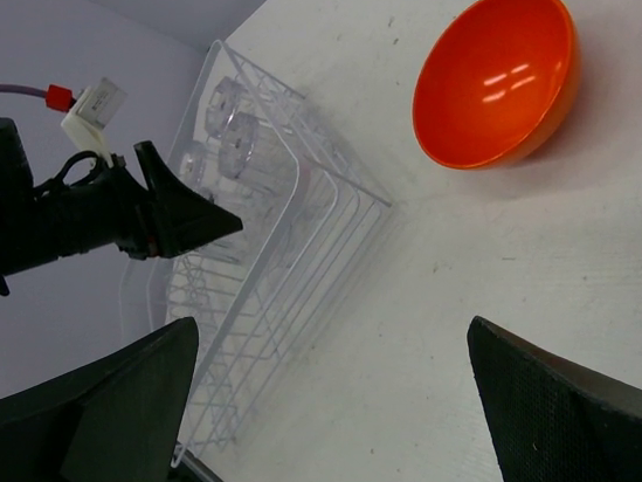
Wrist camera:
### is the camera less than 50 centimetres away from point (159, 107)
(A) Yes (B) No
B

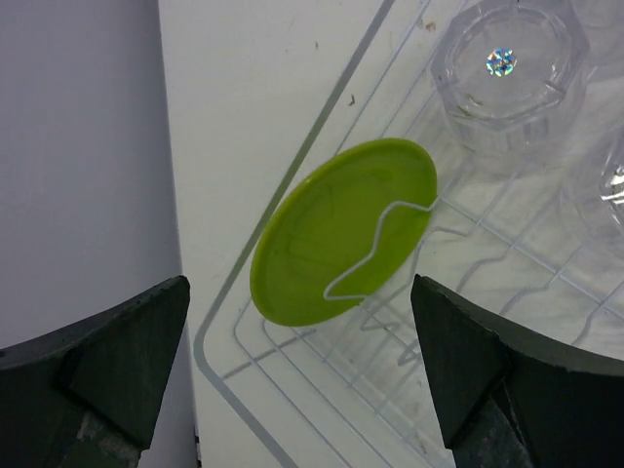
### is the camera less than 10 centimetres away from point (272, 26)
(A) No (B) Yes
A

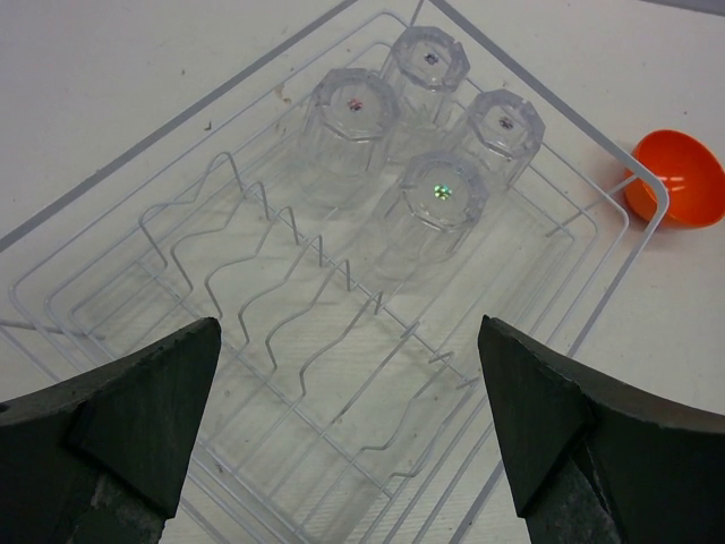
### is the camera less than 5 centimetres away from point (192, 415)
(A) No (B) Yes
A

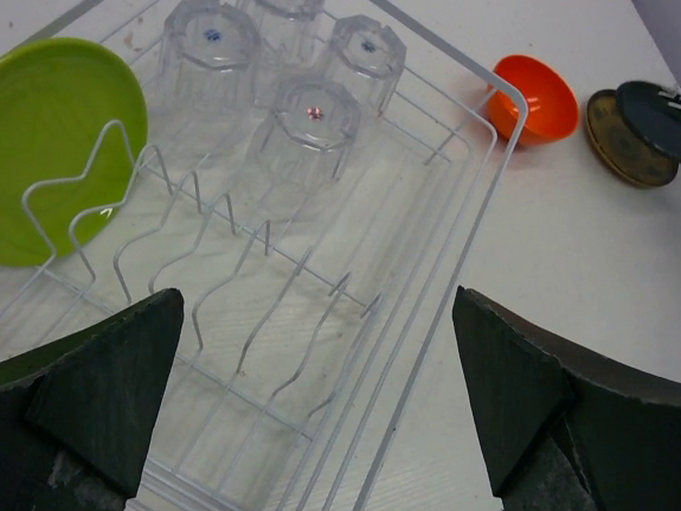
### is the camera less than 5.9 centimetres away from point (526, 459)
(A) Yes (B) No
B

